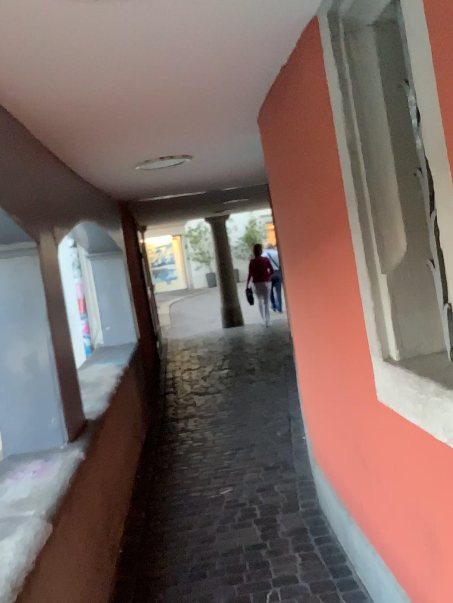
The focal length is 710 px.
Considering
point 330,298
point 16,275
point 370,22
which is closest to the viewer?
point 370,22

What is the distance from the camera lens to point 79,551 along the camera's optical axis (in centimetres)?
239

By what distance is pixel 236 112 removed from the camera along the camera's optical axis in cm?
323

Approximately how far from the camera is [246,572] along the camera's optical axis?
289 centimetres

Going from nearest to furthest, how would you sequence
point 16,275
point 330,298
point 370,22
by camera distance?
point 370,22 < point 330,298 < point 16,275

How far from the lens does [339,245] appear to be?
2.58m

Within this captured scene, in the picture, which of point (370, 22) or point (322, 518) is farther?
point (322, 518)

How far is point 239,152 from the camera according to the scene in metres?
4.54

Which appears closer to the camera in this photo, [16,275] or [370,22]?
[370,22]

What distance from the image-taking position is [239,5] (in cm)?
189

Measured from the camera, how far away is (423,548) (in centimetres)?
190

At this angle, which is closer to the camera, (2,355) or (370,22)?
(370,22)

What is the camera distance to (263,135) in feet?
9.96

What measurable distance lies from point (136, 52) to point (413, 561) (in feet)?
5.53

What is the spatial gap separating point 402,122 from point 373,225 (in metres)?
0.30

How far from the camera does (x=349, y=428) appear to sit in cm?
257

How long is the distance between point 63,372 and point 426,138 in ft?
7.00

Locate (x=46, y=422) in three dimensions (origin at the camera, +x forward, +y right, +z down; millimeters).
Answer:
(3048, -768, 515)

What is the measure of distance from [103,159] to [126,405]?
1.42 metres

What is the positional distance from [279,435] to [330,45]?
3.34m

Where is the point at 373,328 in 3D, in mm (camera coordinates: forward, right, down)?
(2190, 452, 84)

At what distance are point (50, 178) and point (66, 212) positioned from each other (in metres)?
0.40

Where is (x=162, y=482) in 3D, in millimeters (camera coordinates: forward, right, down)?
(4238, -379, 1080)
